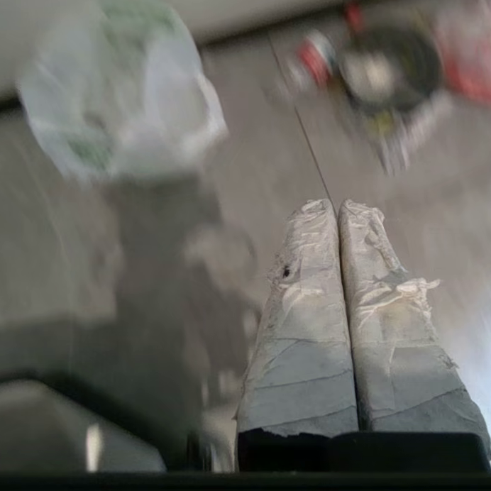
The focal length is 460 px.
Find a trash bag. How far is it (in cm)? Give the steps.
Pixel: (118, 96)
Opposite edges: (34, 133), (200, 60)
Size in the image = sqrt((200 - 34)**2 + (133 - 60)**2) = 181 px
Physical size ~ 23.7 cm
Distance = focal length * physical size / size in the image = 460 * 23.7 / 181 = 60.2 cm
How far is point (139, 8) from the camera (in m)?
0.601
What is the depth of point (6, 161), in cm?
75.4
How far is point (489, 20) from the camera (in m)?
0.728
